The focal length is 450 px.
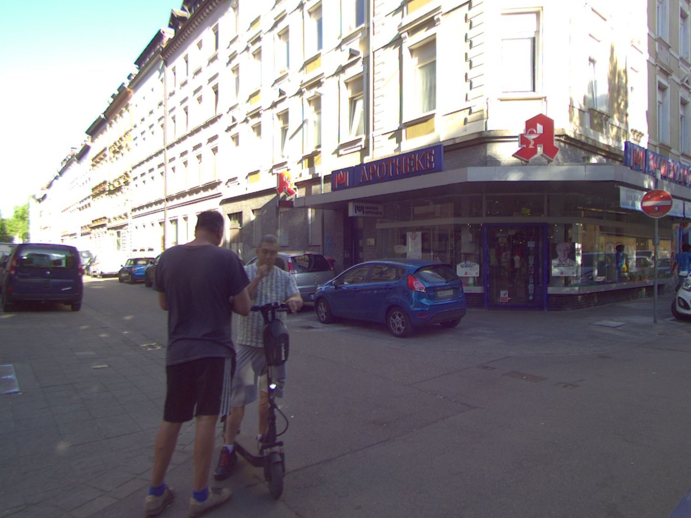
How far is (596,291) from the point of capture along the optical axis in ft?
41.4

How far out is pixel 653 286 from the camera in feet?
50.0

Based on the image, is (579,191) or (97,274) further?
(97,274)

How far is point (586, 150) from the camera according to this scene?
1191 centimetres

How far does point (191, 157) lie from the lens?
2805cm

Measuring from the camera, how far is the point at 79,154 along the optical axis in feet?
197

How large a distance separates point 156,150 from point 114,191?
14.0m

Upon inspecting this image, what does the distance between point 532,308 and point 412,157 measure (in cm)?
483

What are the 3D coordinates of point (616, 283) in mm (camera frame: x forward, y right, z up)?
(12899, 7812, -679)

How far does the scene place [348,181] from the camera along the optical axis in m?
13.3

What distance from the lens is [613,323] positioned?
9383 millimetres

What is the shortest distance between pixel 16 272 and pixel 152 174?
80.8 feet

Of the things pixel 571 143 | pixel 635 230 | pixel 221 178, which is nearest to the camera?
pixel 571 143

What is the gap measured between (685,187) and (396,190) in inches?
315

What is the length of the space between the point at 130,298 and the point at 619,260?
1622 cm

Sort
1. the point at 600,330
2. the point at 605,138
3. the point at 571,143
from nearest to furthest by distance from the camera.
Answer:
the point at 600,330 → the point at 571,143 → the point at 605,138

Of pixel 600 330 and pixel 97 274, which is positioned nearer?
pixel 600 330

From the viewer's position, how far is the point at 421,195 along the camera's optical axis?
13020 millimetres

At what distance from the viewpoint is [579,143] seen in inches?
455

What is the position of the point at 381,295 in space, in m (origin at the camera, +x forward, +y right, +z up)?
(9.06, 0.73, -0.69)

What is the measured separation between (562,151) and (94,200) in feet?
178

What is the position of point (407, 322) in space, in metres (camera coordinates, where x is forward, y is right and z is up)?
(8.52, 1.18, -1.15)

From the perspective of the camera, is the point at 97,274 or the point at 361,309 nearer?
the point at 361,309
